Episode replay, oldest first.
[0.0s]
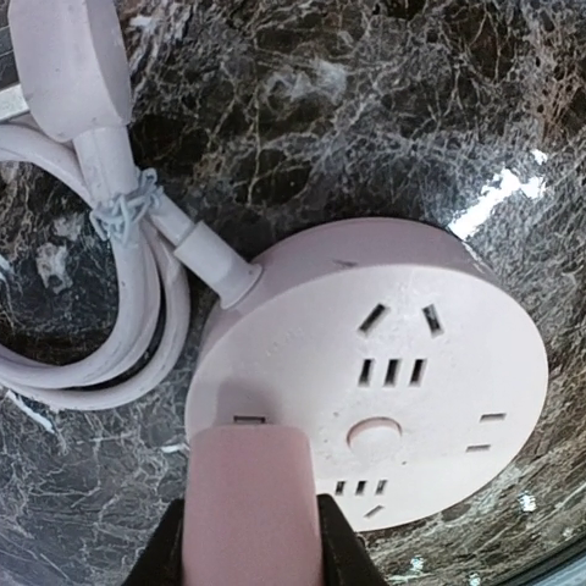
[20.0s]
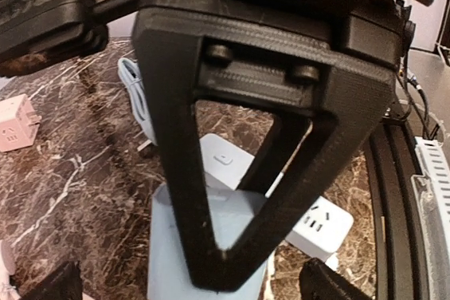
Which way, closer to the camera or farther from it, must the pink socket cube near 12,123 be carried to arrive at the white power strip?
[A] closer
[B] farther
A
